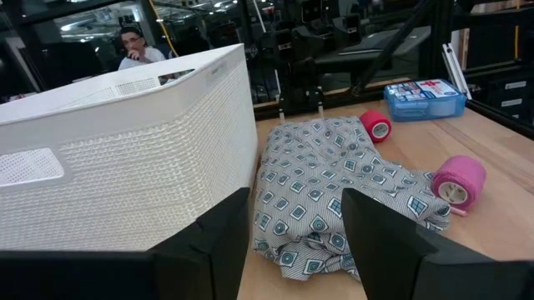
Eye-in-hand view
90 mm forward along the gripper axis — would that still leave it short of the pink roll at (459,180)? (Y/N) Y
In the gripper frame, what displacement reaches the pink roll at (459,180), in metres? right 0.202 m, down 0.076 m, forward 0.176 m
